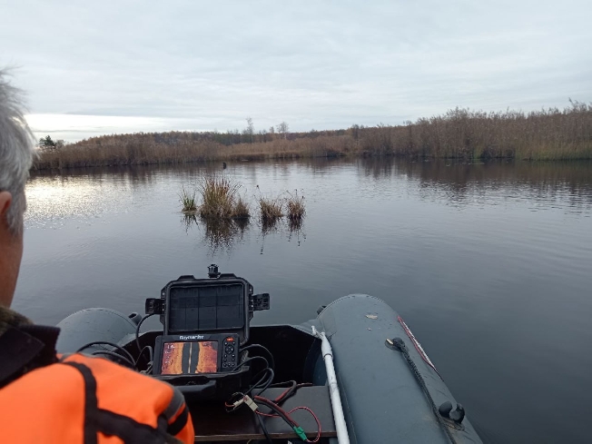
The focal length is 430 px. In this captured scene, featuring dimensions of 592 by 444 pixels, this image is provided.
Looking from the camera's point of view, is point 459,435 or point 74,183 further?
point 74,183

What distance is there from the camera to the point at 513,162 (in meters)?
24.8

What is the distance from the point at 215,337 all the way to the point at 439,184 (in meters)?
16.5

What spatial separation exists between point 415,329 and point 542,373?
1545 mm

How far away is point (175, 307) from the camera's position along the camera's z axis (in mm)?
2988

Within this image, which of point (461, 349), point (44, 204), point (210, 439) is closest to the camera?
point (210, 439)

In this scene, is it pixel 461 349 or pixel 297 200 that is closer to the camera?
pixel 461 349

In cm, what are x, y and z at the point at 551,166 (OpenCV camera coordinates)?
(1290, -280, 2180)

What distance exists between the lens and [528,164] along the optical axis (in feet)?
75.8

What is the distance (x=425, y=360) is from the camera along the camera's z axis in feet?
10.5

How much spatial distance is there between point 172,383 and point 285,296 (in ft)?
15.5

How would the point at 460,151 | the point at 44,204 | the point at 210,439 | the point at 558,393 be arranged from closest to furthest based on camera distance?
1. the point at 210,439
2. the point at 558,393
3. the point at 44,204
4. the point at 460,151

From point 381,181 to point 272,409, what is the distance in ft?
59.0

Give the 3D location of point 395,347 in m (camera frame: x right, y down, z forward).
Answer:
(0.70, 0.88, 3.02)

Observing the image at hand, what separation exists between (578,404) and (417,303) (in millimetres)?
2552

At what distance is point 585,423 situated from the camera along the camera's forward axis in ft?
13.3

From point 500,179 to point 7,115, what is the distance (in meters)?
19.9

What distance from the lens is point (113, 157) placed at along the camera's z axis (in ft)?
114

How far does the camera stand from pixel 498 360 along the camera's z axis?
512 centimetres

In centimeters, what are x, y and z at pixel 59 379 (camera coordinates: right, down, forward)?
(-37, 25, 68)

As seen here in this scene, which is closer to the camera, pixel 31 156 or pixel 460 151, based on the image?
pixel 31 156

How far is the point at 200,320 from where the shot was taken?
294cm

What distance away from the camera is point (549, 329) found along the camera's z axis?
18.8 ft
